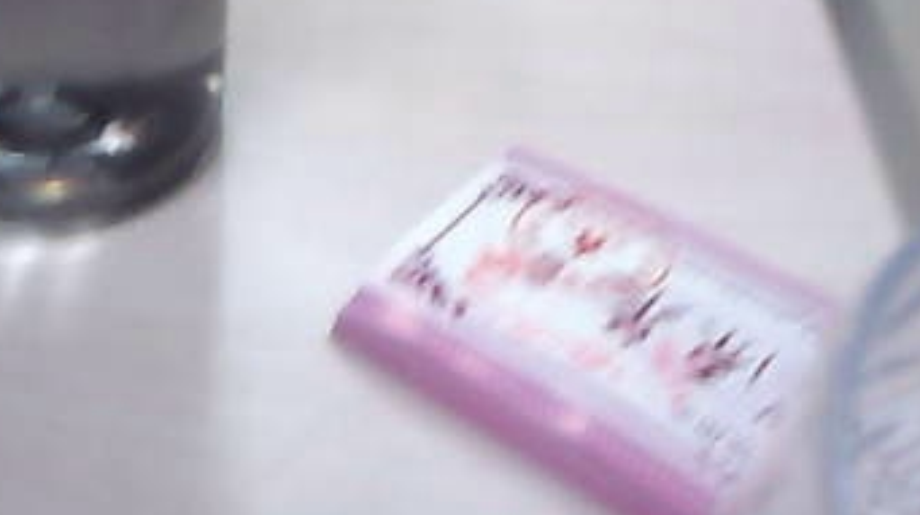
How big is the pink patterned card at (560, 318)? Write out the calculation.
Physical span ≈ 6.7 cm
Edges: (408, 238), (771, 430)
Span in pixels = √((771 − 408)² + (430 − 238)²) = 411 px
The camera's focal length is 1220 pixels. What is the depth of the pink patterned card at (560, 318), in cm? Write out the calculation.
Depth = focal length × physical span ÷ span in pixels = 1220 × 6.7 ÷ 411 = 19.9 cm
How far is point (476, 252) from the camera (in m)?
0.216
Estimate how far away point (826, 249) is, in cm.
23.5
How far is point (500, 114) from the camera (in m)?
0.256
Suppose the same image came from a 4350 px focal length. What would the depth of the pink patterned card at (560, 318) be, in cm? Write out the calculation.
Depth = focal length × physical span ÷ span in pixels = 4350 × 6.7 ÷ 411 = 70.9 cm
